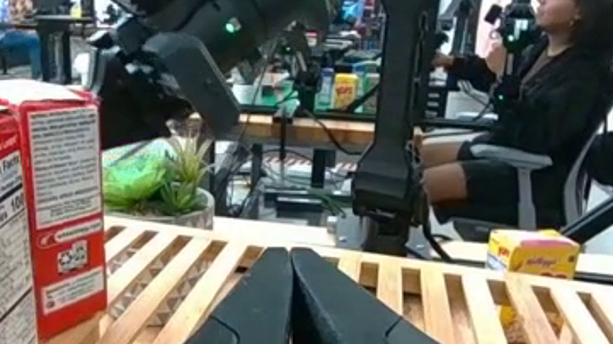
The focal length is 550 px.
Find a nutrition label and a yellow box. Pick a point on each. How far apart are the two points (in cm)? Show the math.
Nutrition label: pixel (63, 130), depth ≈ 25.6 cm
Yellow box: pixel (537, 252), depth ≈ 52.7 cm
Offset in the image plane ≈ 37.8 cm
Depth offset = 52.7 − 25.6 = 27.1 cm
Straight-line distance = √(offset in the image plane² + depth offset²) = √(37.8² + 27.1²) = 46.5 cm
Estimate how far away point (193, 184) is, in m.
0.61
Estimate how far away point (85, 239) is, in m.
0.28
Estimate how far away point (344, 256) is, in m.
0.40
